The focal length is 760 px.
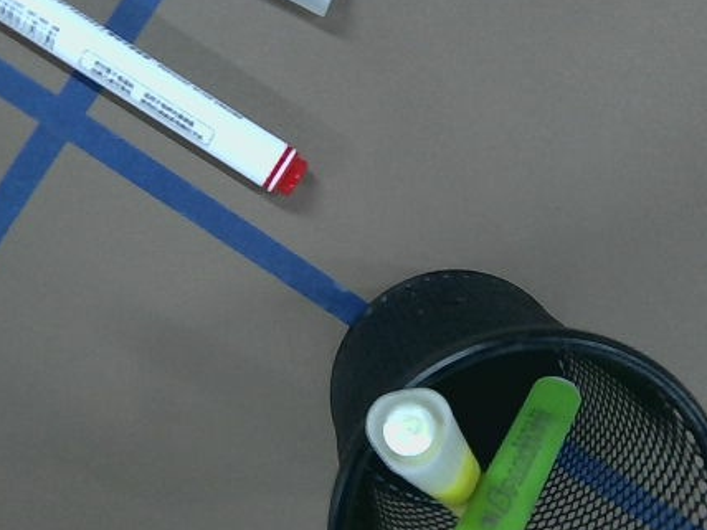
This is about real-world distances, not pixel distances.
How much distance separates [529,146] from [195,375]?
133mm

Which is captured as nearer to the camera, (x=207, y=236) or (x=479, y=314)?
(x=479, y=314)

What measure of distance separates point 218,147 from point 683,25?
6.18 inches

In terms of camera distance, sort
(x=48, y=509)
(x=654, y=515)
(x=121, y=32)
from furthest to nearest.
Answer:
(x=48, y=509) → (x=121, y=32) → (x=654, y=515)

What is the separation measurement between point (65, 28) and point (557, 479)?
209mm

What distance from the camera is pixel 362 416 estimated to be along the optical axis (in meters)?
0.197

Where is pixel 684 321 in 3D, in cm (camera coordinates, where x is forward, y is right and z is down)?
(26.1, 11.4, 1.9)

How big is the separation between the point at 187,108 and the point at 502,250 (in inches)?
4.38

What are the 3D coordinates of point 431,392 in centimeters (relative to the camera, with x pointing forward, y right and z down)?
(16.2, 1.7, 2.7)

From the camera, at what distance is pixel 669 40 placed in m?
0.246

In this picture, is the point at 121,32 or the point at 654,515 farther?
the point at 121,32

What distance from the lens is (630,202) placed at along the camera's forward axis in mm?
254

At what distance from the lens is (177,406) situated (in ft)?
0.834

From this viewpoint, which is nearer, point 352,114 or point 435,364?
point 435,364

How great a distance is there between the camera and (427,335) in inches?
7.93

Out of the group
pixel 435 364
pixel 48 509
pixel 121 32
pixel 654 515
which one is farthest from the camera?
pixel 48 509

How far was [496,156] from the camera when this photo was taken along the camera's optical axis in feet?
0.815

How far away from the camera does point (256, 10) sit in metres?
0.237

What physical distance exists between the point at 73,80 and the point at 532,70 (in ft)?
0.479

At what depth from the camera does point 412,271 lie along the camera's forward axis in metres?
0.253

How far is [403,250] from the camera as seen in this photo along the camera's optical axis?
0.825ft

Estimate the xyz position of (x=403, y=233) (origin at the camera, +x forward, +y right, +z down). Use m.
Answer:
(0.251, 0.017, -0.010)

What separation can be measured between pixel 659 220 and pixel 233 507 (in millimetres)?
173
